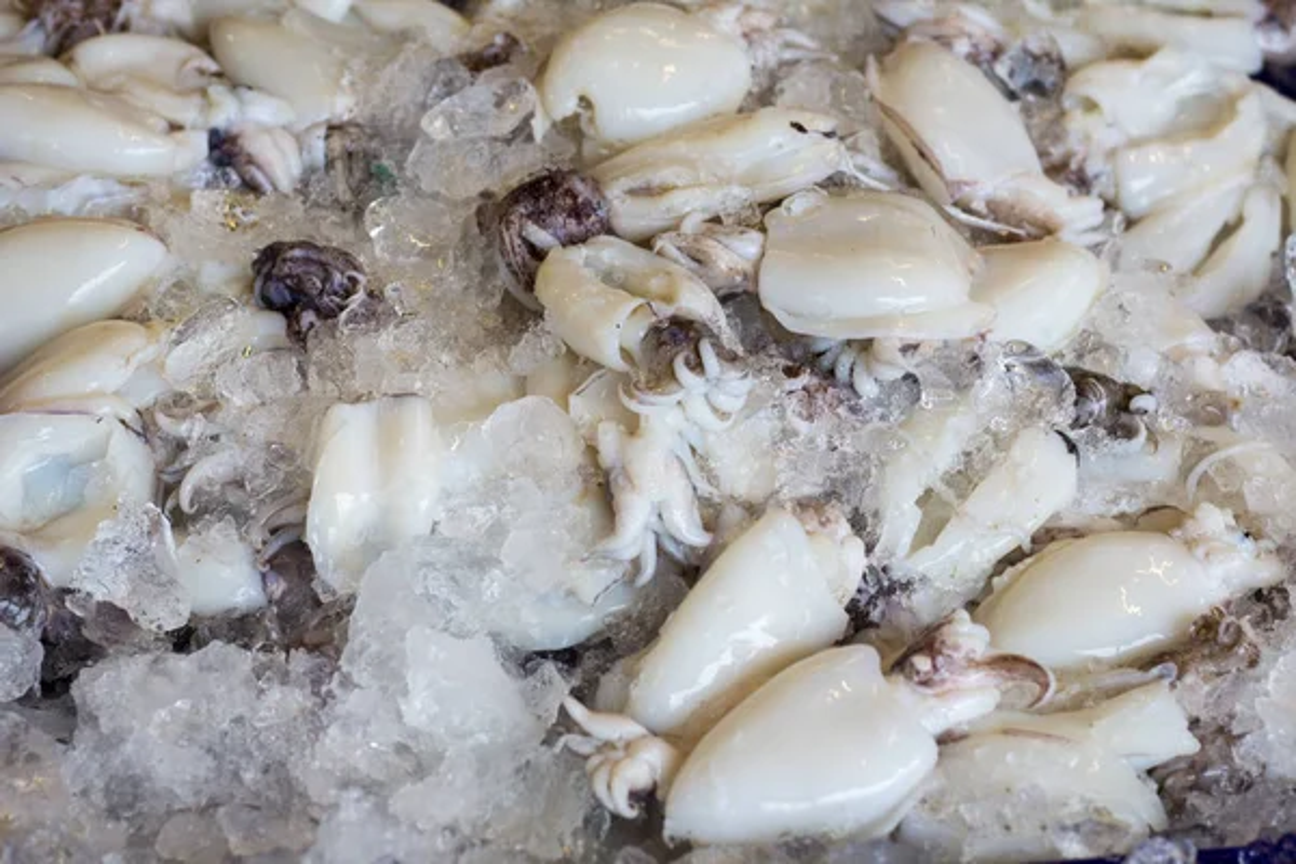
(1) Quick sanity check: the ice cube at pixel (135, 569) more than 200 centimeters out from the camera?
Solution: No.
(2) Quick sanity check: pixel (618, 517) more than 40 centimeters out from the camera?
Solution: Yes.
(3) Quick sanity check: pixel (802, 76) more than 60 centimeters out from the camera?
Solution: Yes.
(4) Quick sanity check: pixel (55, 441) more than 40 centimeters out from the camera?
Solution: Yes.
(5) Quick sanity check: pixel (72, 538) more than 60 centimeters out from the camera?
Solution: Yes.
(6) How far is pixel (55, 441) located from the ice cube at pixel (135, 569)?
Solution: I get 5.5 centimeters.
